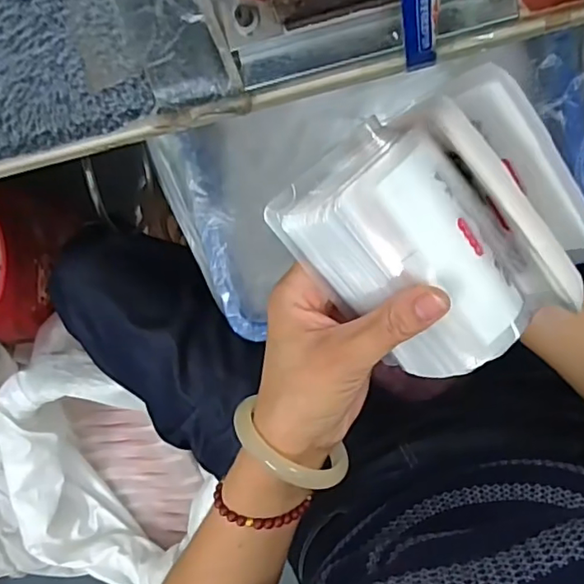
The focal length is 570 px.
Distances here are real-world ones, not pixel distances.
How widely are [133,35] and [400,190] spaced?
0.826 ft

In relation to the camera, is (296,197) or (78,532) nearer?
(296,197)

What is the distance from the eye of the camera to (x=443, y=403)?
555 mm

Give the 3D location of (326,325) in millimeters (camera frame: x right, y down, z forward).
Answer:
(18, 19, 286)

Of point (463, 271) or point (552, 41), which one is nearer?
point (463, 271)

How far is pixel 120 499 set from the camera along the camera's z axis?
0.906 meters

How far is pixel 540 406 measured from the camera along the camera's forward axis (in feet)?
1.623

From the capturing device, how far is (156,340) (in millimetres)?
582

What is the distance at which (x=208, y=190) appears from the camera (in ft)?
1.869

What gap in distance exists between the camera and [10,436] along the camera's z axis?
770 millimetres

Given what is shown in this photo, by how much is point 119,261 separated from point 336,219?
1.282 ft

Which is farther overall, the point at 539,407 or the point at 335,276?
the point at 539,407

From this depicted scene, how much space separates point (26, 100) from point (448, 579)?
16.06 inches

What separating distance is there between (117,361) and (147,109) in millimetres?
278

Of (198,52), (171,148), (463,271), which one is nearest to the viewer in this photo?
(463,271)

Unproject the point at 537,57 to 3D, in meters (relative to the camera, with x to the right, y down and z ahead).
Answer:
(0.218, -0.201, 0.521)

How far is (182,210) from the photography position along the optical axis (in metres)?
0.564

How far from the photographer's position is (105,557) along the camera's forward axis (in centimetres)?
84.9

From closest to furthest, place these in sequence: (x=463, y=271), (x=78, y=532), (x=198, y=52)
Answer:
(x=463, y=271) < (x=198, y=52) < (x=78, y=532)

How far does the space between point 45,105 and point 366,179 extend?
276 millimetres

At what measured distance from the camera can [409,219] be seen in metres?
0.266

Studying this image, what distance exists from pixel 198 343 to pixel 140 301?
0.070 m

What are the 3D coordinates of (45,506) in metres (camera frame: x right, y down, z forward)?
(-0.348, 0.309, 0.809)
